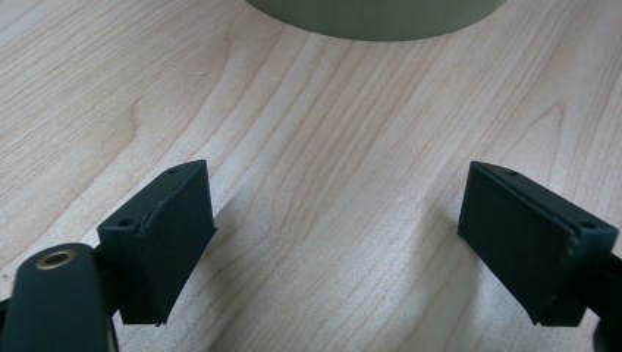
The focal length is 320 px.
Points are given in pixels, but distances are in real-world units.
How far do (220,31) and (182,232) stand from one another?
0.103 meters

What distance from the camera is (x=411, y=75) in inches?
5.11

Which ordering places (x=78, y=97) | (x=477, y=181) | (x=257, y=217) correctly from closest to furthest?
(x=477, y=181), (x=257, y=217), (x=78, y=97)

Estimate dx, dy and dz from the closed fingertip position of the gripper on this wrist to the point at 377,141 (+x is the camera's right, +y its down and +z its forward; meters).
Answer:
(0.015, -0.020, 0.002)

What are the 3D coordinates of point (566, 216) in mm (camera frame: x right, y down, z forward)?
(50, 8, 62)

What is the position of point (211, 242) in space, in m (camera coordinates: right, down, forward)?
(-0.031, 0.021, 0.100)

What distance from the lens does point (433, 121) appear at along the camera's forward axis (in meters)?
0.120

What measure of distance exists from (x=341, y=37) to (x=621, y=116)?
0.372 feet

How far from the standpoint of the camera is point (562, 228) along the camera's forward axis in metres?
0.060

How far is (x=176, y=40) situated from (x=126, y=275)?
0.113m

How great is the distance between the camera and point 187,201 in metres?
0.077

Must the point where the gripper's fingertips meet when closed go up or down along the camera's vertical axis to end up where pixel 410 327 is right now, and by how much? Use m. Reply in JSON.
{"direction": "down", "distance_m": 0.035}

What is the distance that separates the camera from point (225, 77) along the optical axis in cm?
13.0

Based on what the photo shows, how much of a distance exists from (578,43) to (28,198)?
22.5 centimetres

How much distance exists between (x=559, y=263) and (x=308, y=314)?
0.200ft

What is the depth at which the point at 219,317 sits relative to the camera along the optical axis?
0.090 meters

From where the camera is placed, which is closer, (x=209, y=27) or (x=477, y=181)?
(x=477, y=181)

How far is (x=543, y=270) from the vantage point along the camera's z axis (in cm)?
6.5

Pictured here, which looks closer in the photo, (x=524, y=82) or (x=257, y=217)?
(x=257, y=217)

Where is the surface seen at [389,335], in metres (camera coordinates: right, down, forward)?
(0.022, 0.044, 0.088)

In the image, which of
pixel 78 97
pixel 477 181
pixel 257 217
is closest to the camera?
pixel 477 181

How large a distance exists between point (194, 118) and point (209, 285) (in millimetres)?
62

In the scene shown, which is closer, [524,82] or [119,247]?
[119,247]

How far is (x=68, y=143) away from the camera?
0.380 feet

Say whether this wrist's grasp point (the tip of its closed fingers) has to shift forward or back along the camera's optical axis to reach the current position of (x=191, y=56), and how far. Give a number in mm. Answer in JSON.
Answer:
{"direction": "forward", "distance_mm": 21}

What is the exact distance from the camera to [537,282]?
0.067 metres

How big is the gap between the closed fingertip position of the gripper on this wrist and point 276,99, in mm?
45
